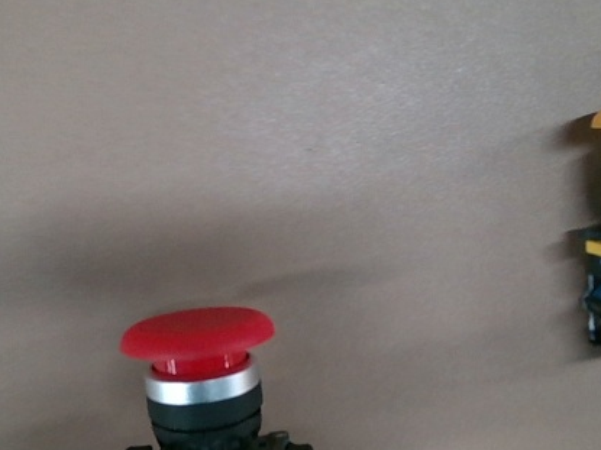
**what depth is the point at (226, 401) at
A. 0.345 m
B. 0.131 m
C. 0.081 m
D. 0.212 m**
B.

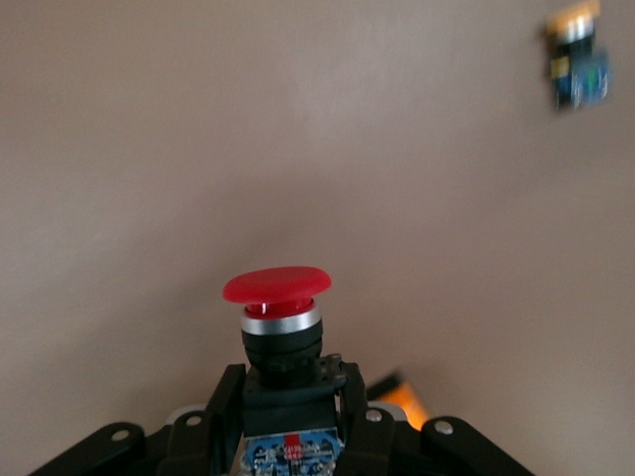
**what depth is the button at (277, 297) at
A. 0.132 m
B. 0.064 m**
A.

